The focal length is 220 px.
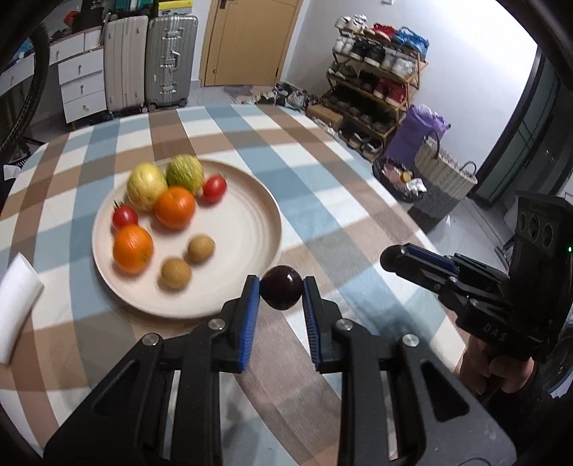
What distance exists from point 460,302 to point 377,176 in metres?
0.777

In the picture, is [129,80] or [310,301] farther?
[129,80]

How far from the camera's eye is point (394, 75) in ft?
3.318

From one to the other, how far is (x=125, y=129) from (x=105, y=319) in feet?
1.172

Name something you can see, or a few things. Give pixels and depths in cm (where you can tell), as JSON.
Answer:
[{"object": "white paper roll", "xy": [16, 305]}, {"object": "shoe rack", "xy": [376, 79], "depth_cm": 119.9}, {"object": "table stand suitcases", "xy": [168, 61], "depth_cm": 103.5}, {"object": "beige plate", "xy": [247, 229], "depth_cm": 23.6}, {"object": "dark purple plum", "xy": [281, 292], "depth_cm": 11.7}, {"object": "woven basket", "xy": [444, 172], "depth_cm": 77.7}]

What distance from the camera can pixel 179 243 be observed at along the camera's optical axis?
205 millimetres

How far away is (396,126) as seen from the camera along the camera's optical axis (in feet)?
4.198

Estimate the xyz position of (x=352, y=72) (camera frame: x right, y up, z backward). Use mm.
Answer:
(537, 1140, -1302)

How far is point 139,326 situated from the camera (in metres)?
0.145

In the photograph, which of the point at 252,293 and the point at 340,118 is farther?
the point at 340,118

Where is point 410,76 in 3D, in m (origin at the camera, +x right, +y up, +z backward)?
(0.826, 0.943, -0.973)

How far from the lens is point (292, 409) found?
132 millimetres

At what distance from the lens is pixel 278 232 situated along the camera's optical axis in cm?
22.0

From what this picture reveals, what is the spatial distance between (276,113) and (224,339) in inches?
20.14

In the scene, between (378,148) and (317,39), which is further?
(317,39)

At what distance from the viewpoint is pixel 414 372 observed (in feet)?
0.164

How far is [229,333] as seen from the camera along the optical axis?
0.078 metres

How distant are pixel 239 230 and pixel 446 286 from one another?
0.203 meters
